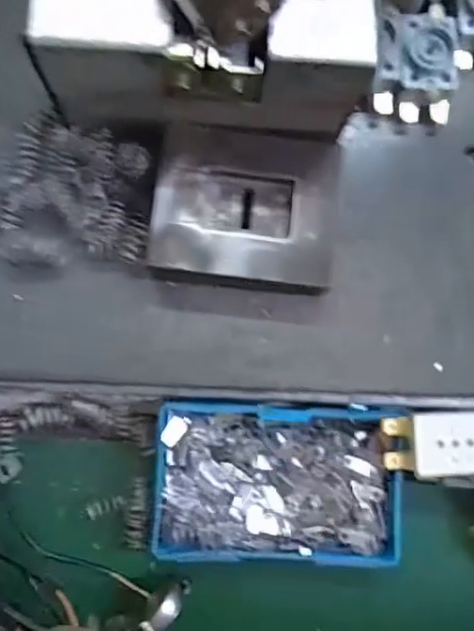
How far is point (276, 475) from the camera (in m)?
0.281
